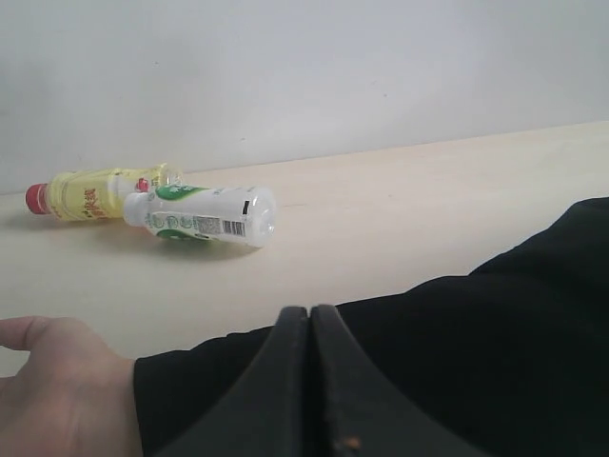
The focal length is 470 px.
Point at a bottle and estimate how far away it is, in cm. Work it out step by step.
Pixel: (235, 214)
Edges: (197, 239), (202, 188)
Size in pixels = √((202 − 197)² + (239 − 188)²) = 51 px
Physical size ≈ 5.2 cm
Distance from the camera = focal length × physical size / size in pixels = 470 × 5.2 / 51 = 47.9 cm
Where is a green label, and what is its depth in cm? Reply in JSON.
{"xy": [174, 192], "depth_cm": 48.5}
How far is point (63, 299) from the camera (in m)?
0.48
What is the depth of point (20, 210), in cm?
66.7
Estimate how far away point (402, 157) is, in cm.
66.1
